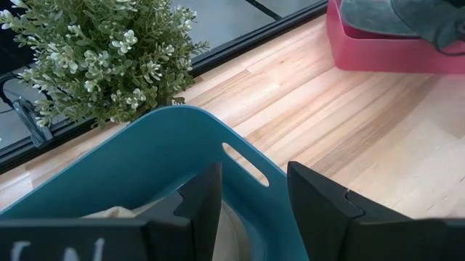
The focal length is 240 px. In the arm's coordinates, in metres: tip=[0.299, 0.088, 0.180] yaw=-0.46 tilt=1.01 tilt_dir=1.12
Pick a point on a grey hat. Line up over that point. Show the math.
Grey hat: at (384, 14)
Where the gripper would land: (245, 251)
Error right in the picture ≈ 0.228 m
Error up in the picture ≈ 0.327 m
Picture right, in the arm's axes = (cos(yaw), sin(yaw)) = (cos(-0.46), sin(-0.46)) = (0.896, -0.444)
Picture up, in the arm's axes = (-sin(yaw), cos(yaw)) = (0.444, 0.896)
Move = error right · picture right + error up · picture up = 0.228 · (0.896, -0.444) + 0.327 · (0.444, 0.896) = (0.349, 0.192) m
New position = tip + move = (0.299, 0.088) + (0.349, 0.192) = (0.648, 0.280) m
Distance to move = √(0.349² + 0.192²) = 0.398 m
Lined up before the move (within 0.02 m)? 0.398 ≥ 0.02, so no
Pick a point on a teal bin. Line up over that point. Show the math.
Teal bin: at (160, 145)
Where the gripper would land: (245, 251)
Error right in the picture ≈ -0.090 m
Error up in the picture ≈ 0.090 m
Picture right, in the arm's axes = (cos(yaw), sin(yaw)) = (cos(-0.46), sin(-0.46)) = (0.896, -0.444)
Picture up, in the arm's axes = (-sin(yaw), cos(yaw)) = (0.444, 0.896)
Move = error right · picture right + error up · picture up = -0.090 · (0.896, -0.444) + 0.090 · (0.444, 0.896) = (-0.041, 0.121) m
New position = tip + move = (0.299, 0.088) + (-0.041, 0.121) = (0.258, 0.209) m
Distance to move = √((-0.041)² + 0.121²) = 0.128 m
Lined up before the move (within 0.02 m)? 0.128 ≥ 0.02, so no
